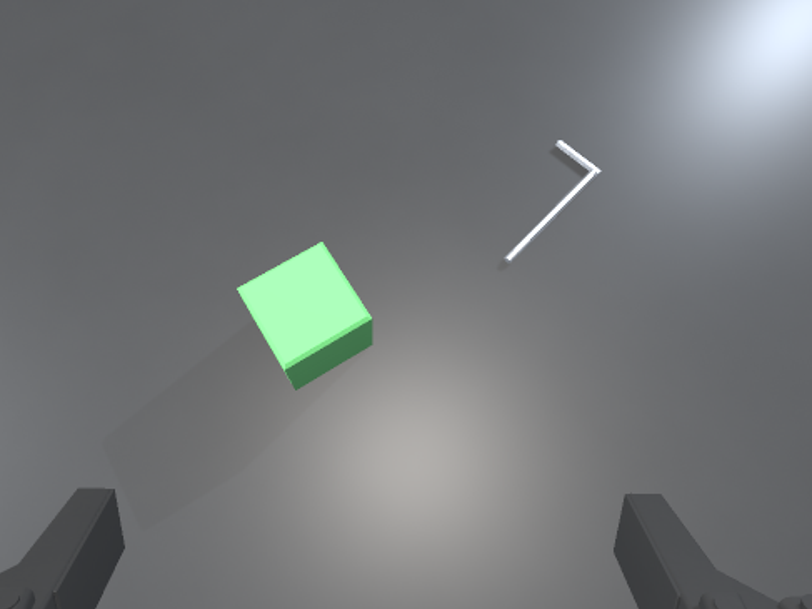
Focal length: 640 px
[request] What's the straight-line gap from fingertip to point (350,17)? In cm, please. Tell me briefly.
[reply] roughly 21.5 cm
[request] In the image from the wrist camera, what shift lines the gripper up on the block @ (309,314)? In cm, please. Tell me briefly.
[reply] Roughly 1.9 cm to the left and 1.9 cm up.
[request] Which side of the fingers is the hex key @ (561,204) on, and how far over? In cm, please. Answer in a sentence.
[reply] It's 7.0 cm to the right.
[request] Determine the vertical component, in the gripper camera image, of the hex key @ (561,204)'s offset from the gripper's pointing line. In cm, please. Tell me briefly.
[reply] Should be 3.7 cm up.
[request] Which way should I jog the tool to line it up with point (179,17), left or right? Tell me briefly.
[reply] Easy: left.
